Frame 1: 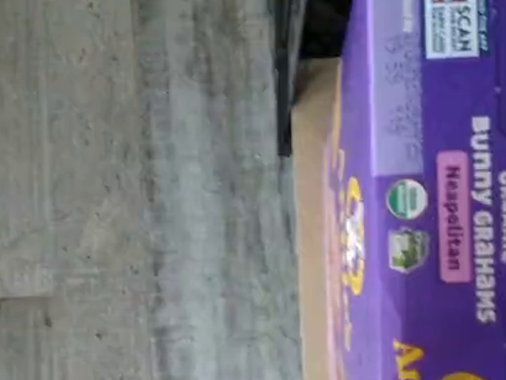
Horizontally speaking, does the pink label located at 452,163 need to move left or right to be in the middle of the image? Left
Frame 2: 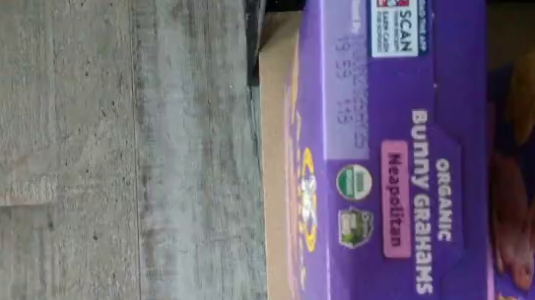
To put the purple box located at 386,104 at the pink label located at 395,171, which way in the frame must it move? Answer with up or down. Down
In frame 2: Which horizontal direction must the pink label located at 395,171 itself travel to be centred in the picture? Left
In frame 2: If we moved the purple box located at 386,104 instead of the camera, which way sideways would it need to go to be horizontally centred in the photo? Left
